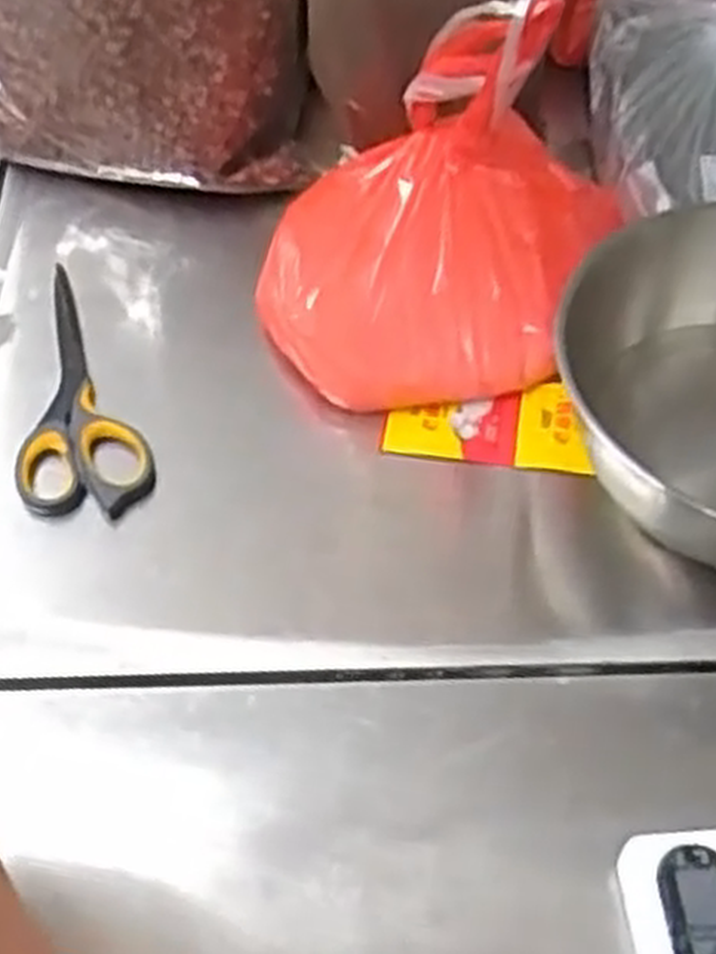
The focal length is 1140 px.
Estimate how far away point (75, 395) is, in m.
0.668
